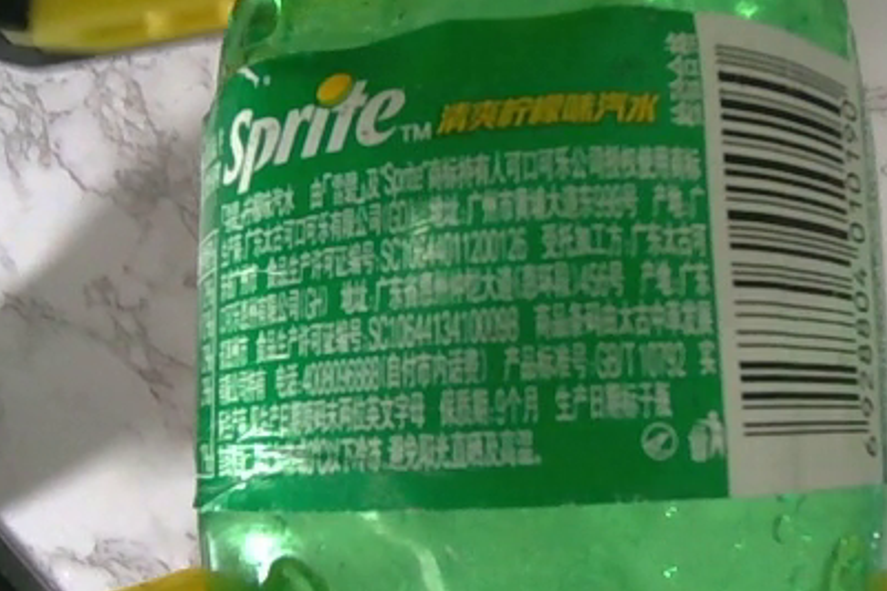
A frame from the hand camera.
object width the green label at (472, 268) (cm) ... 3.3
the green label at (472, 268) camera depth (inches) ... 2.3
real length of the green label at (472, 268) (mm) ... 54
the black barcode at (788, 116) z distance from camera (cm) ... 6.7
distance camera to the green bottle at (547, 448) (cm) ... 5.8
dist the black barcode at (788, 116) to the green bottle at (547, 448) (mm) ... 31
